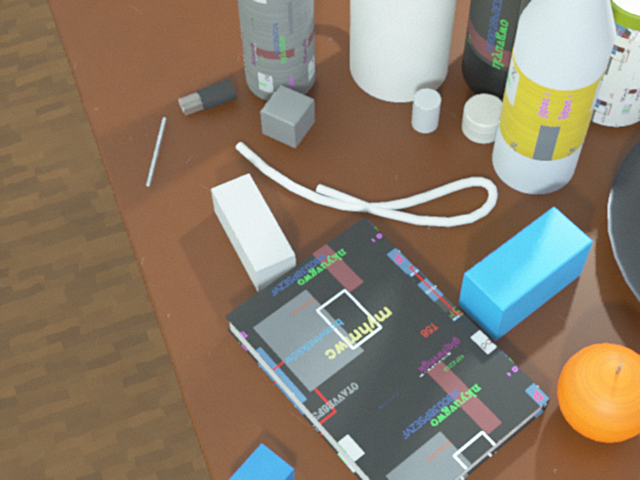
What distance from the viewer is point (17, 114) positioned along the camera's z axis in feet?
5.77

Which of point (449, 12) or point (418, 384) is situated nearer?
point (418, 384)

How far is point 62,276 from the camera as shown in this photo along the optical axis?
1597mm

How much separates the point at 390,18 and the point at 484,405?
27.3cm

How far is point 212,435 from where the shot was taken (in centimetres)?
68.9

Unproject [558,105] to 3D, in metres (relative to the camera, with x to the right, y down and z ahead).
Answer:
(0.152, -0.086, 0.699)

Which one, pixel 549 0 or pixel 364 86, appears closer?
pixel 549 0

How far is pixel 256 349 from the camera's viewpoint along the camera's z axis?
0.70m

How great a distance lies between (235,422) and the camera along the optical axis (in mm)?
693

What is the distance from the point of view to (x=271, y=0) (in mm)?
734

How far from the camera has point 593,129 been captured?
2.669 feet

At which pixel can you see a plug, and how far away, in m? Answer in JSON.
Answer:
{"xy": [208, 97], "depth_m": 0.820}

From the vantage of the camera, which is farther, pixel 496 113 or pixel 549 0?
pixel 496 113

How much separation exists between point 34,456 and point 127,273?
0.30m

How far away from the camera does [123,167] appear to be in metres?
0.80

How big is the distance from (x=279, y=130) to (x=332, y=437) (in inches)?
9.56

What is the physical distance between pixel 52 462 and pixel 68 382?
0.379 ft

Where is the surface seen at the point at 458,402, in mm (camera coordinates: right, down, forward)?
(86, 101, 678)
